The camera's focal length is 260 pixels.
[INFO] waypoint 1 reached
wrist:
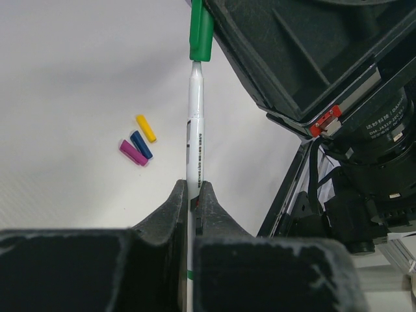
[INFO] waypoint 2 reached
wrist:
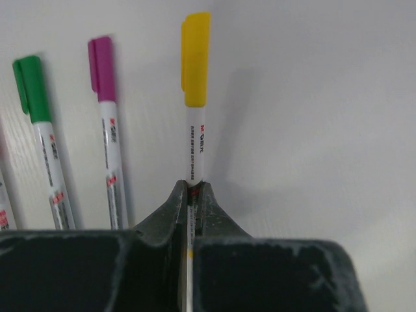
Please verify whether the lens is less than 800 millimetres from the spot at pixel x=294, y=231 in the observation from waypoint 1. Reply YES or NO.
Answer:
YES
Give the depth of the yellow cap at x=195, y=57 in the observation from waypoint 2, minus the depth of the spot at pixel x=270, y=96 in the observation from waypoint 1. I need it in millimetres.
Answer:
-25 millimetres
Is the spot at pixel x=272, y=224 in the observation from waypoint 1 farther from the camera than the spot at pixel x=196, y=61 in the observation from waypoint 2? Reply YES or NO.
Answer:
YES
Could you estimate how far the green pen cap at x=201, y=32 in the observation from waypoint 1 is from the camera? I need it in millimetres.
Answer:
121 millimetres
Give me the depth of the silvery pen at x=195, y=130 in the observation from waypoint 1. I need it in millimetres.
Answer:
133 millimetres
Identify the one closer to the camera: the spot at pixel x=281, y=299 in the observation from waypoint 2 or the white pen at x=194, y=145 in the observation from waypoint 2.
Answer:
the spot at pixel x=281, y=299 in the observation from waypoint 2
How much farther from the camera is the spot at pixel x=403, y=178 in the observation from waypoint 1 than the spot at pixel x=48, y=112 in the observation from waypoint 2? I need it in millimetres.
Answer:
29 millimetres
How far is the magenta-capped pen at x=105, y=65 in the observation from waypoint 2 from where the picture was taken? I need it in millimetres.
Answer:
155 millimetres
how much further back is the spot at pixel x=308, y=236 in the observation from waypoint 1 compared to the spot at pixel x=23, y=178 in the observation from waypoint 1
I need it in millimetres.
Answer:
171 millimetres
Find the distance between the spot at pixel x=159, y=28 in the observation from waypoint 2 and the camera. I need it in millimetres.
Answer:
168 millimetres
